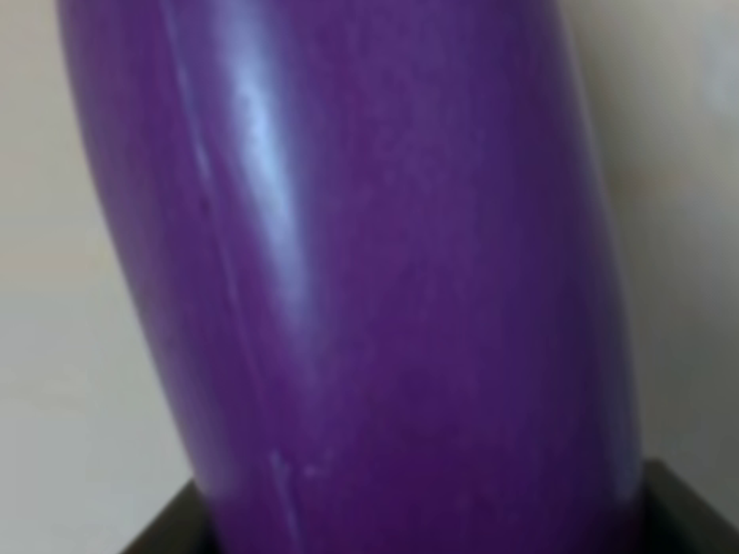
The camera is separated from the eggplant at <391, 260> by 77 millimeters.
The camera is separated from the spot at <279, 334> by 79 millimeters.
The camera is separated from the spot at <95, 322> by 165 millimeters.
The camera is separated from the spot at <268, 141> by 77 millimeters.
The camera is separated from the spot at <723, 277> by 187 millimeters.
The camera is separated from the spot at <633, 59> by 187 millimeters.
